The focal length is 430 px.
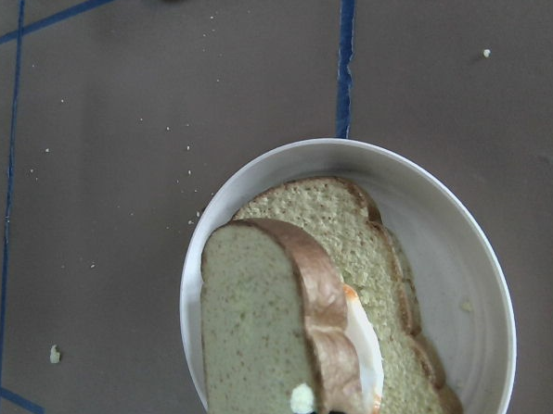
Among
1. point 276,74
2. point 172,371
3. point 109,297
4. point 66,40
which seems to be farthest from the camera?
point 66,40

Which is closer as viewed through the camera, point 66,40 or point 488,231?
point 488,231

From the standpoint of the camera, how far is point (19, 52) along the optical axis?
48.2cm

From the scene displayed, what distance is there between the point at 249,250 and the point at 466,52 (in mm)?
158

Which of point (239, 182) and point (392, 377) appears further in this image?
point (239, 182)

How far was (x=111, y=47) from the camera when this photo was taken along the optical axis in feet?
1.28

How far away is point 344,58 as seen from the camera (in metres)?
0.26

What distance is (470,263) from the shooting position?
21.1 centimetres

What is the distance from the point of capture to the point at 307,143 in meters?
0.24

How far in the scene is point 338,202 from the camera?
23.6 cm

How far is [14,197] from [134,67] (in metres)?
0.22

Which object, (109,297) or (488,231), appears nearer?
(488,231)

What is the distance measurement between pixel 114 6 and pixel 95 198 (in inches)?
6.89

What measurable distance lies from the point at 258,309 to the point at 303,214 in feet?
0.28

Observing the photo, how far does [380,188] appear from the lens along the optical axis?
0.784 ft

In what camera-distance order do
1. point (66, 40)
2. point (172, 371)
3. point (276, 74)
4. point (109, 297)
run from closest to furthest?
1. point (276, 74)
2. point (172, 371)
3. point (109, 297)
4. point (66, 40)

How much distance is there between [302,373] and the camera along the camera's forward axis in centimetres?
15.2

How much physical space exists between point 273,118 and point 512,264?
16.9cm

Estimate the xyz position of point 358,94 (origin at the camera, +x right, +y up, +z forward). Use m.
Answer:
(0.050, 0.068, 0.258)

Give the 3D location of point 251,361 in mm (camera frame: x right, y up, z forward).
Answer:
(-10, -63, 175)

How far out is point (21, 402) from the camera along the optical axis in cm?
44.8

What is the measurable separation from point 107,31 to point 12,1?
0.640 feet

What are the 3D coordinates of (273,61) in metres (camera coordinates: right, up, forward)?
(-0.002, 0.099, 0.293)
